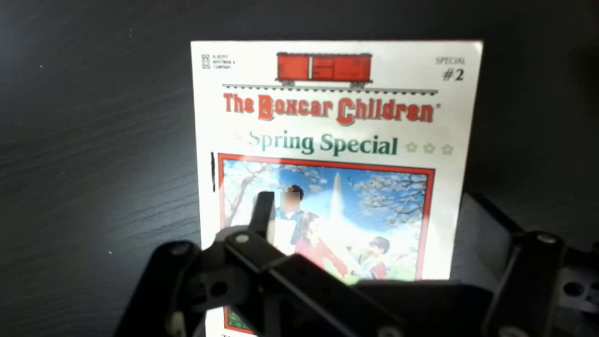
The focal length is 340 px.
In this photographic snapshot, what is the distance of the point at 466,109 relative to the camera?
0.517 ft

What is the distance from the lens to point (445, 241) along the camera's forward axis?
17.6cm

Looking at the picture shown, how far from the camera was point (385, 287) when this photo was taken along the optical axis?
0.095 metres

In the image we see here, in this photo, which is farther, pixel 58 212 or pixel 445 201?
pixel 58 212

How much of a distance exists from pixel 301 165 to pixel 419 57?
3.03 inches

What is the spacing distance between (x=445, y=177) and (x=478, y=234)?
34mm

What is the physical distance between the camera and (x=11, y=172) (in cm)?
23.0

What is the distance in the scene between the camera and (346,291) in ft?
0.274

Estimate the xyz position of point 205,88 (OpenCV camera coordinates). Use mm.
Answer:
(-51, -43, 183)

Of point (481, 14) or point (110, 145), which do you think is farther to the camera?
point (110, 145)

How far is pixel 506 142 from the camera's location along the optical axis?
160 millimetres

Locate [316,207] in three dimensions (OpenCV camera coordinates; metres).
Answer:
(0.008, 0.021, 0.186)

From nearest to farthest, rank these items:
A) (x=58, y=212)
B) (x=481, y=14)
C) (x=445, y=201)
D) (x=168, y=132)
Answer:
1. (x=481, y=14)
2. (x=445, y=201)
3. (x=168, y=132)
4. (x=58, y=212)

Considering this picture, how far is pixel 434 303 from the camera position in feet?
0.290

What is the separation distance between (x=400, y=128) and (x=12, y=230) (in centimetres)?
27.2

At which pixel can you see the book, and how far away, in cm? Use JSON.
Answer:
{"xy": [337, 126], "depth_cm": 17.2}

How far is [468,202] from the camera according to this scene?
0.500ft

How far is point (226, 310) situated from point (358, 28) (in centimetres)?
17.7
